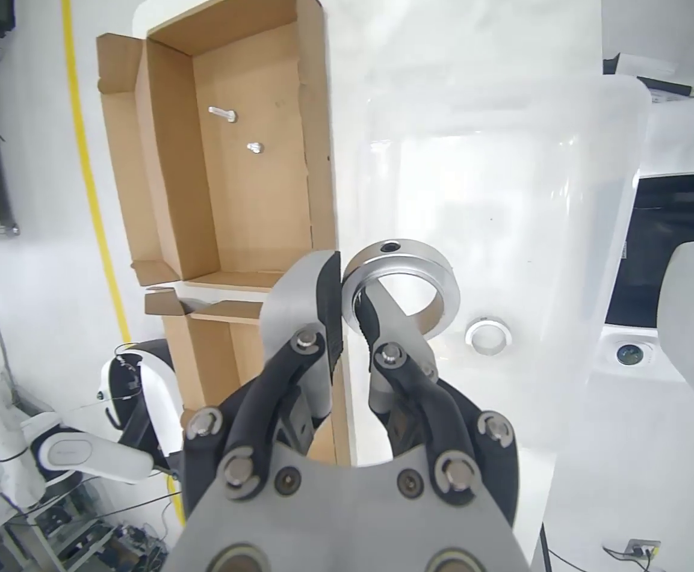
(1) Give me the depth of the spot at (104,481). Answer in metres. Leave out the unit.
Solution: 2.634
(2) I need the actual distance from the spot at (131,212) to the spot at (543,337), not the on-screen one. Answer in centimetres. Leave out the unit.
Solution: 69.1
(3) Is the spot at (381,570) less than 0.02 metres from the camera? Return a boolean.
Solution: False
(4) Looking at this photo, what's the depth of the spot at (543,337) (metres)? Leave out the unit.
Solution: 0.310
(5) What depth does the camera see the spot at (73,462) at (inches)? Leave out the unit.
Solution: 41.0
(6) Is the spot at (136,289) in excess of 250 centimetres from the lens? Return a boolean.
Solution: False
